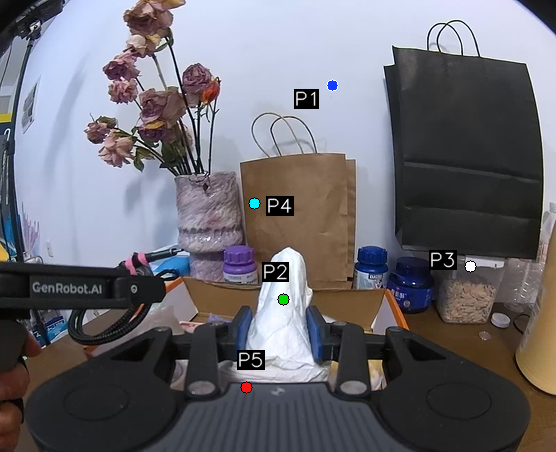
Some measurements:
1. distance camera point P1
41.3 centimetres
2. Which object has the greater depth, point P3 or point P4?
point P4
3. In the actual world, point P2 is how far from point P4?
37.0 centimetres
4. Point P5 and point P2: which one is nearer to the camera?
point P5
